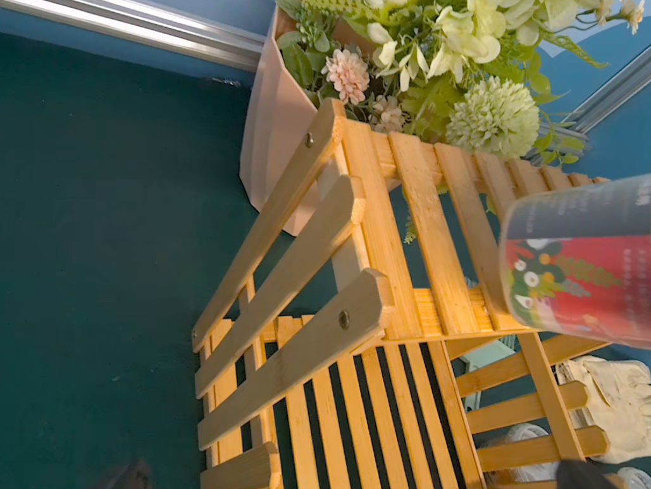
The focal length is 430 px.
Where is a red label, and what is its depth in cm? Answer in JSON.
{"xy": [584, 289], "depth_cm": 15.6}
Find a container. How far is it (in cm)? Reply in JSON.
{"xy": [601, 244], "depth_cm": 15.1}
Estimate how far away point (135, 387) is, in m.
0.35
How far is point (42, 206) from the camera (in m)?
0.37
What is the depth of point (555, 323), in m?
0.17
